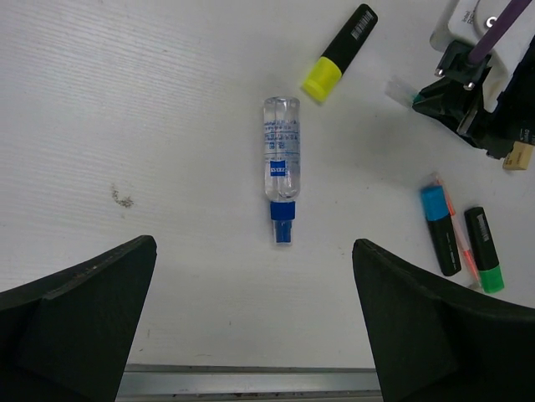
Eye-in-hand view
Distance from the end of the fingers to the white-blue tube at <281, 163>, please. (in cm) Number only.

14.1

